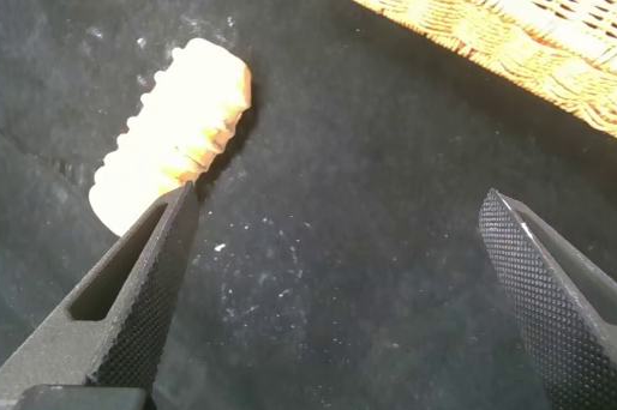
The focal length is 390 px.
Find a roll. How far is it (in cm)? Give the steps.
Pixel: (174, 133)
Opposite edges: (114, 231), (227, 52)
Size in the image = √((227 − 114)² + (231 − 52)²) = 212 px
Actual size ≈ 15.1 cm
Depth = focal length × actual size ÷ size in the image = 390 × 15.1 ÷ 212 = 27.8 cm
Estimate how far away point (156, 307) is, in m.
0.096
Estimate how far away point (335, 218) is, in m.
0.261
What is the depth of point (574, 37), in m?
0.166
